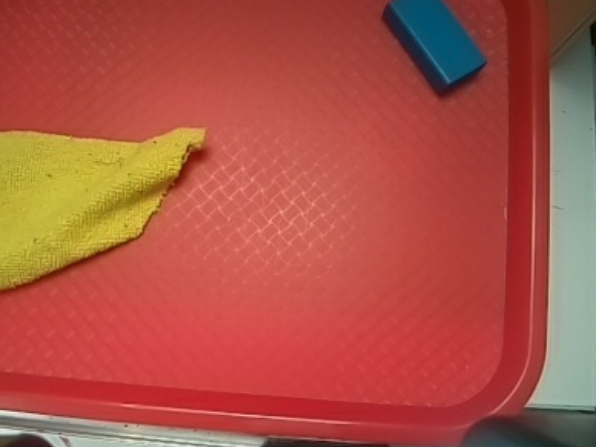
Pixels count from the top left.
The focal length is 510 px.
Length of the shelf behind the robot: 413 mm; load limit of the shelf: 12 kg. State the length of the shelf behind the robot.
The shelf behind the robot is 413 mm long.
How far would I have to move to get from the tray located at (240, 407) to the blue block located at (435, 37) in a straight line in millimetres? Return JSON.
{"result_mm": 276}
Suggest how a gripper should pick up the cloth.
Pinch a raised fold and lift
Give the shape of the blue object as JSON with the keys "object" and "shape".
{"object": "blue block", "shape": "rectangular prism"}
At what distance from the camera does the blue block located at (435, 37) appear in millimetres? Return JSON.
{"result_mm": 360}
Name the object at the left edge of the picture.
A yellow cloth
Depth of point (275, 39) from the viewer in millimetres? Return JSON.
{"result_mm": 365}
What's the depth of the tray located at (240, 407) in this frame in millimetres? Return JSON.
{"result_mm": 301}
